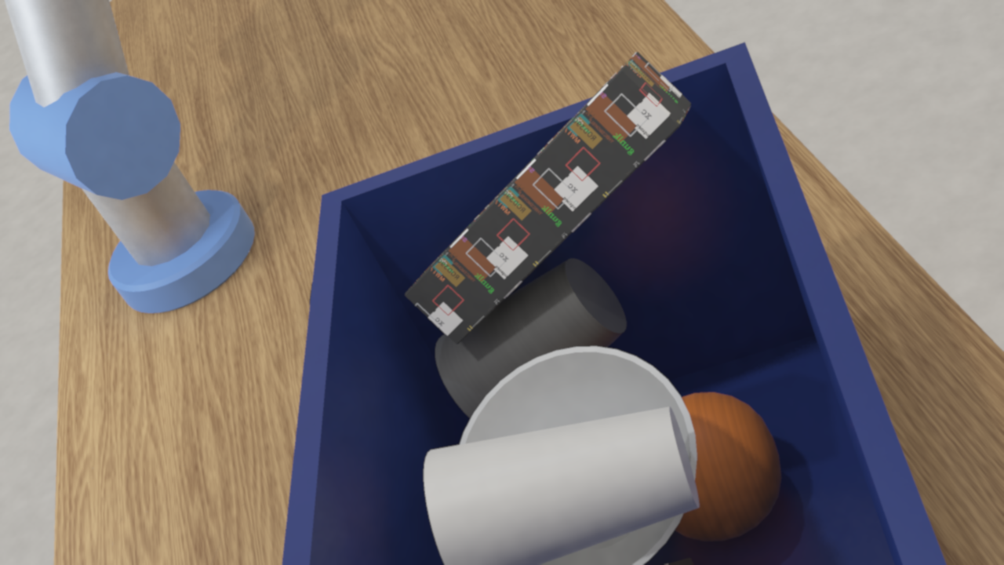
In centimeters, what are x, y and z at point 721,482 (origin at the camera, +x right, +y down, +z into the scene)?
(11.8, 10.8, 70.3)

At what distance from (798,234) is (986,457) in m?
0.23

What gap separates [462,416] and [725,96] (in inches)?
10.97

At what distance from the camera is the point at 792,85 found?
246.4cm

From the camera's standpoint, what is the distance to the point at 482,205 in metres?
0.77

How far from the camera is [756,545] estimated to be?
745 millimetres

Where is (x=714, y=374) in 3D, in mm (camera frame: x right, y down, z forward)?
(139, 60, 855)

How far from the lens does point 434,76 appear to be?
1301 mm

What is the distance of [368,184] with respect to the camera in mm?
766

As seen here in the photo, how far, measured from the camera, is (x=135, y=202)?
1123mm

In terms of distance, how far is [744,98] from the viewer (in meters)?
0.69

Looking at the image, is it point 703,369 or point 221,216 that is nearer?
point 703,369

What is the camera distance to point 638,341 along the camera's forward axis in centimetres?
84.3

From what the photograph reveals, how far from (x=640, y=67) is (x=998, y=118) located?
1.68 meters

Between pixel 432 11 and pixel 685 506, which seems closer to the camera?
pixel 685 506

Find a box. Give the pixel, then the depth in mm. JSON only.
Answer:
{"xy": [551, 197], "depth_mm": 690}

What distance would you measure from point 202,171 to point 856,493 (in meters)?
0.82

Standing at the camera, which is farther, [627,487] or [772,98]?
[772,98]
